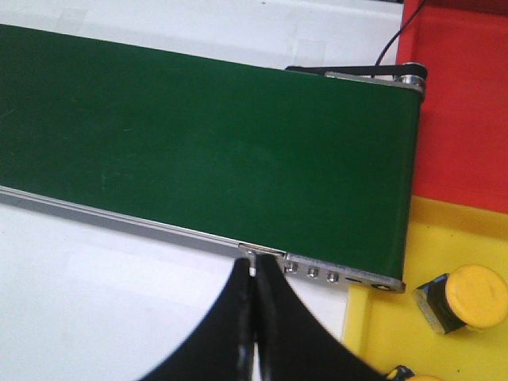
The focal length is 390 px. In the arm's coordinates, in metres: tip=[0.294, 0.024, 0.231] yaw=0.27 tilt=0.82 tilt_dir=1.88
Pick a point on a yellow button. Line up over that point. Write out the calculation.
Yellow button: pixel (477, 291)
Where the gripper would land: (272, 334)
Gap right in the image ≈ 0.127 m
Gap up in the image ≈ 0.022 m
Image right, in the arm's axes = (cos(yaw), sin(yaw)) = (cos(0.27), sin(0.27)) = (0.964, 0.267)
Image up, in the arm's axes = (-sin(yaw), cos(yaw)) = (-0.267, 0.964)
Move = gap right × image right + gap up × image up = 0.127 × (0.964, 0.267) + 0.022 × (-0.267, 0.964) = (0.117, 0.055) m
Target = tip + move = (0.294, 0.024) + (0.117, 0.055) = (0.411, 0.079) m
Length of the move = √(0.117² + 0.055²) = 0.129 m
Lined up to begin with (within 0.02 m)? 0.129 ≥ 0.02, so no
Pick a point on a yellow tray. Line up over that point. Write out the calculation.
Yellow tray: pixel (386, 331)
Where the gripper would land: (272, 334)
Gap right in the image ≈ 0.088 m
Gap up in the image ≈ 0.007 m
Image right, in the arm's axes = (cos(yaw), sin(yaw)) = (cos(0.27), sin(0.27)) = (0.964, 0.267)
Image up, in the arm's axes = (-sin(yaw), cos(yaw)) = (-0.267, 0.964)
Move = gap right × image right + gap up × image up = 0.088 × (0.964, 0.267) + 0.007 × (-0.267, 0.964) = (0.083, 0.030) m
Target = tip + move = (0.294, 0.024) + (0.083, 0.030) = (0.377, 0.054) m
Length of the move = √(0.083² + 0.030²) = 0.088 m
Lined up to begin with (within 0.02 m)? 0.088 ≥ 0.02, so no
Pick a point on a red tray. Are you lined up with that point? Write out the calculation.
Red tray: pixel (457, 37)
Where the gripper would land: (272, 334)
Gap right in the image ≈ 0.202 m
Gap up in the image ≈ 0.288 m
Image right, in the arm's axes = (cos(yaw), sin(yaw)) = (cos(0.27), sin(0.27)) = (0.964, 0.267)
Image up, in the arm's axes = (-sin(yaw), cos(yaw)) = (-0.267, 0.964)
Move = gap right × image right + gap up × image up = 0.202 × (0.964, 0.267) + 0.288 × (-0.267, 0.964) = (0.118, 0.332) m
Target = tip + move = (0.294, 0.024) + (0.118, 0.332) = (0.412, 0.356) m
Length of the move = √(0.118² + 0.332²) = 0.352 m
Lined up (within 0.02 m)? 0.352 ≥ 0.02, so no
